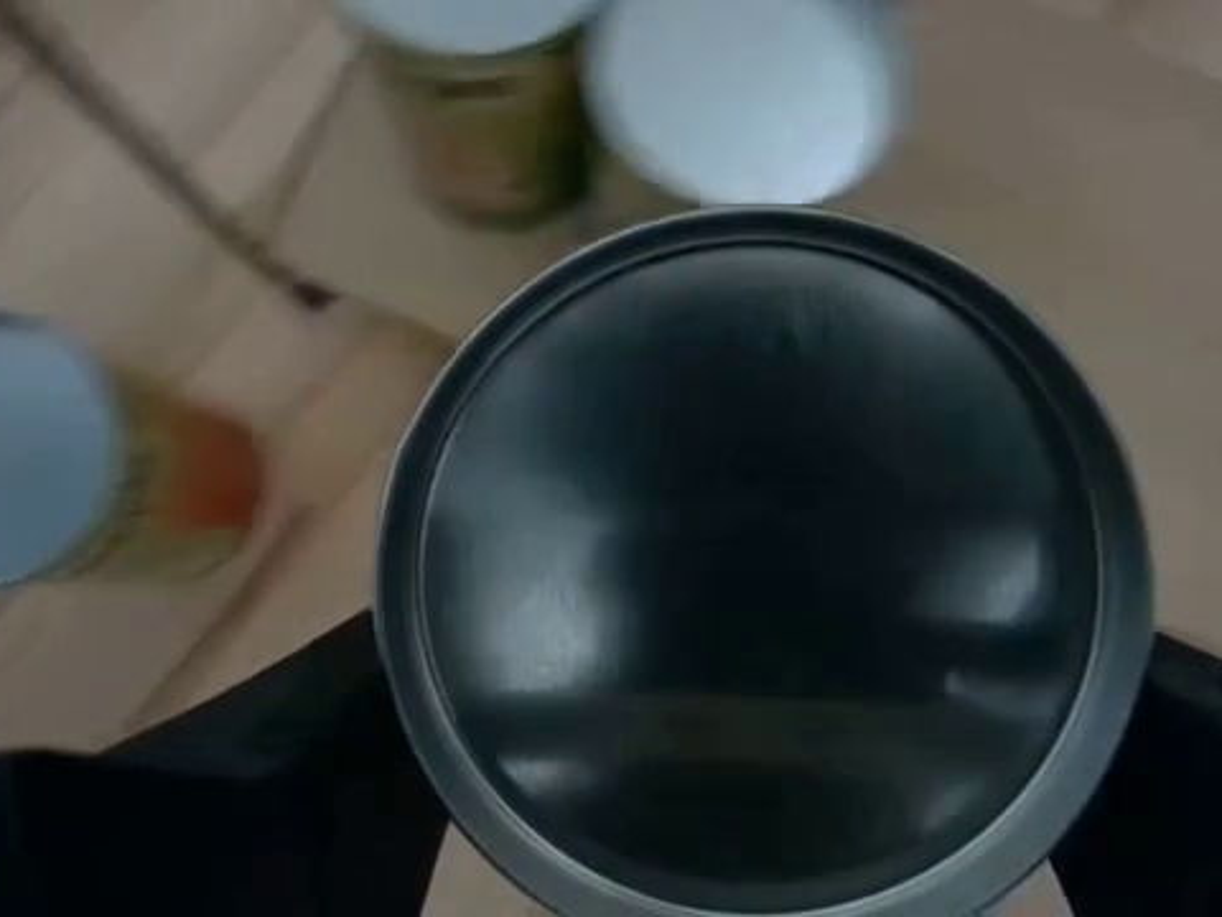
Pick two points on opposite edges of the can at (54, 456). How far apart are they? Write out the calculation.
Actual size: about 6.1 cm
Edge pixels: (54, 332), (54, 579)
Apparent size = 579 - 332 = 247 px
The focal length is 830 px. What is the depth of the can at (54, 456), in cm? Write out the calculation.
Depth = focal length * actual size / apparent size = 830 * 6.1 / 247 = 20.5 cm
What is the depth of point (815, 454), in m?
0.074
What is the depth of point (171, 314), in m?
0.294
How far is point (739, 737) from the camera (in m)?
0.071
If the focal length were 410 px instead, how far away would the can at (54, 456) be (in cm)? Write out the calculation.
Depth = focal length * actual size / apparent size = 410 * 6.1 / 247 = 10.1 cm
